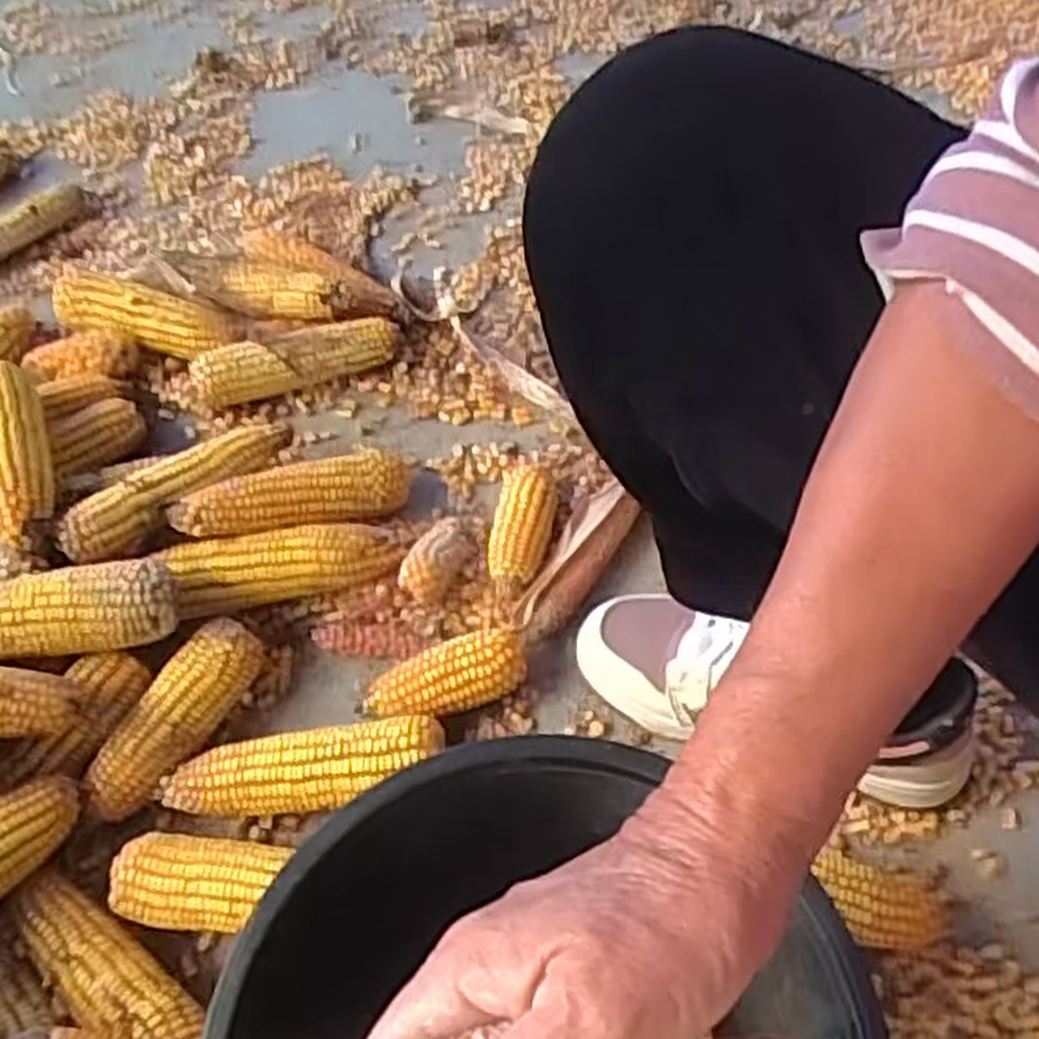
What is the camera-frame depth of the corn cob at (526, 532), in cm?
71.3
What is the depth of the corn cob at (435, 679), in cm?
65.5
